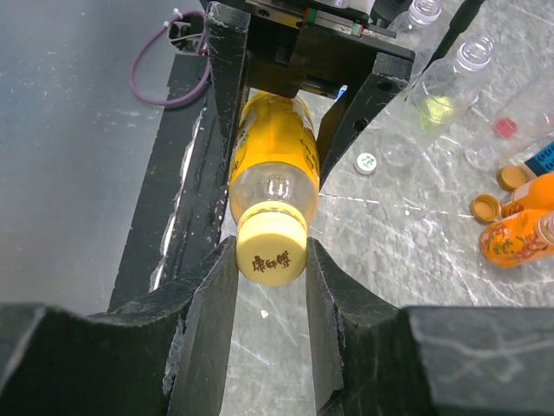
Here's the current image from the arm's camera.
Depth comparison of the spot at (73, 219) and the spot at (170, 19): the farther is the spot at (170, 19).
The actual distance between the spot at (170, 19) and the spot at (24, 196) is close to 36.0 cm.
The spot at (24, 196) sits 45.2 cm from the camera.
